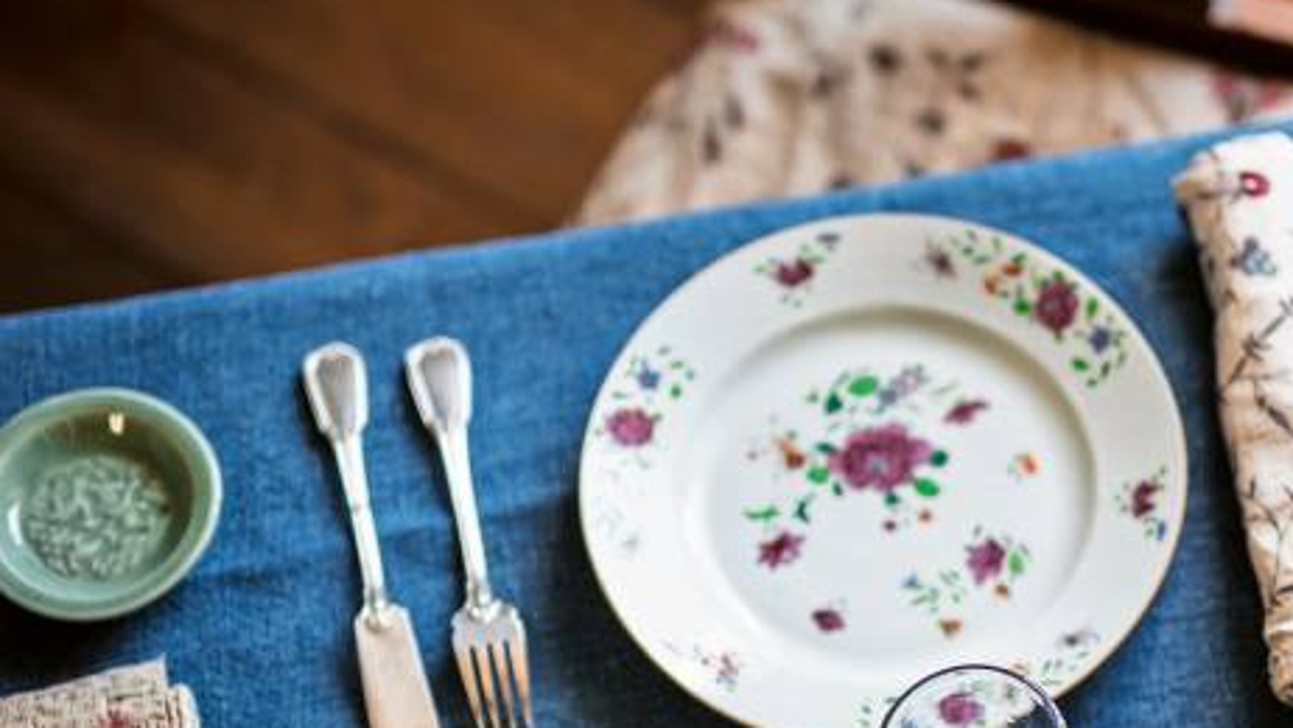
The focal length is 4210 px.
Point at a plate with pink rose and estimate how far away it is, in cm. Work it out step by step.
Pixel: (880, 474)
Edges: (580, 522), (1179, 421)
Apparent size = sqrt((1179 - 580)**2 + (522 - 421)**2) = 607 px
Real size ~ 24.4 cm
Distance from the camera = focal length * real size / apparent size = 4210 * 24.4 / 607 = 169.2 cm
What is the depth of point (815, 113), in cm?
208.7
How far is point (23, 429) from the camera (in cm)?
171.5
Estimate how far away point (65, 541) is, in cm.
169.2
